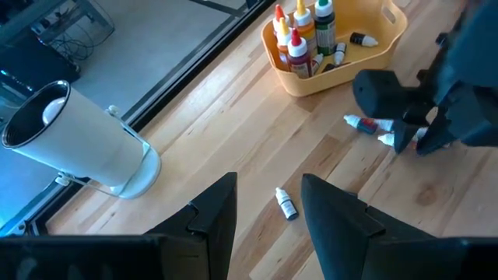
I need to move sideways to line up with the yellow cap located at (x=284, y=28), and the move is 4.1 centimetres to the right.
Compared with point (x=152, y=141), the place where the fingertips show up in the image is lower.
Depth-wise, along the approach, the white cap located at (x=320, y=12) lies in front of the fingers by 35.4 centimetres.
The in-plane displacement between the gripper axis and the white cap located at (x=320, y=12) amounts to 10.2 centimetres to the right and 11.3 centimetres up.
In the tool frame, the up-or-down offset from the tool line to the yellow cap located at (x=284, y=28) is 8.8 centimetres up.
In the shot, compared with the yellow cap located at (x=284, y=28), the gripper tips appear lower.
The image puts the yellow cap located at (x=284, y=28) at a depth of 39.1 centimetres.
